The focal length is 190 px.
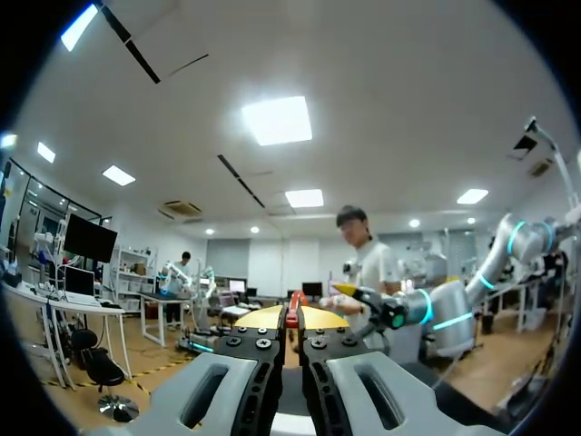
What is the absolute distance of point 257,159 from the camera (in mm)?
2331

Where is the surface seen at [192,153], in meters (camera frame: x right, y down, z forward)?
(-1.312, -0.910, 2.106)

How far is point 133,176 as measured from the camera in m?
2.366

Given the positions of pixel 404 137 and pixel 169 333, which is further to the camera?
pixel 169 333

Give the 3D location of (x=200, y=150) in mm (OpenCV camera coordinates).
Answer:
(-1178, -925, 2058)

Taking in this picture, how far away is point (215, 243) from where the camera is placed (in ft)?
18.338

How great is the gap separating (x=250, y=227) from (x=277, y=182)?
2085 millimetres

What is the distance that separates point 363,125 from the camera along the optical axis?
172.9 centimetres

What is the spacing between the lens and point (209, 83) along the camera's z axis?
3.879 feet

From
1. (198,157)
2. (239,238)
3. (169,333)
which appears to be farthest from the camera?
(239,238)

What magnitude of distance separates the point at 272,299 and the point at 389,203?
3.643 meters

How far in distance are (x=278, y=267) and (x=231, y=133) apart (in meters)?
3.931

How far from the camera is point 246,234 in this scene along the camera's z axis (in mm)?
5168

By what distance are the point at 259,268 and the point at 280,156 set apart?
12.038ft

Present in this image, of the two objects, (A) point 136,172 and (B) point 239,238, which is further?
(B) point 239,238

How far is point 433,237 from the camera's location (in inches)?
182.53

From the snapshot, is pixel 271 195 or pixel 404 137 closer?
pixel 404 137

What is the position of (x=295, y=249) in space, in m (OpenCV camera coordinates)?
(0.012, 0.670, 5.221)

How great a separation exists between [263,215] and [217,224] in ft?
4.249

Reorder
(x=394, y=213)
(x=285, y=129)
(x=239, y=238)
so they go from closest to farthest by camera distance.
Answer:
(x=285, y=129) → (x=394, y=213) → (x=239, y=238)

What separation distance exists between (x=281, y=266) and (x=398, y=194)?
3.449m

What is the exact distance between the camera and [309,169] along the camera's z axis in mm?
2566

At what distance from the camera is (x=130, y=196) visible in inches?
117.73
